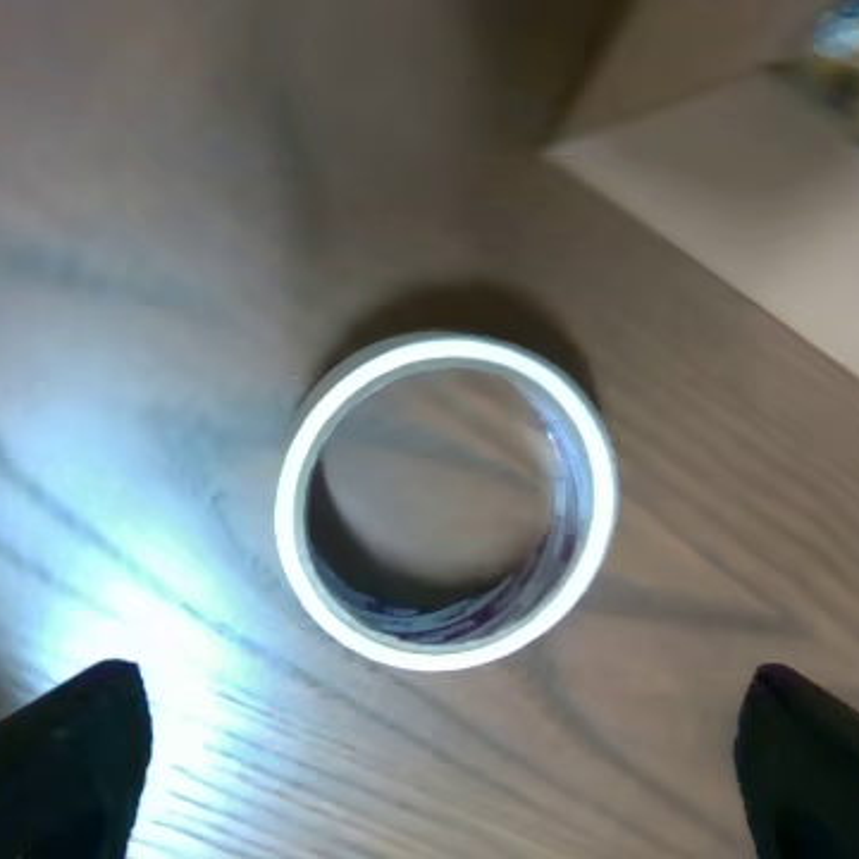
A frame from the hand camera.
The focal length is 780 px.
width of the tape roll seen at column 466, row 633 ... 91 millimetres.
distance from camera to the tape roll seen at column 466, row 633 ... 217 millimetres.
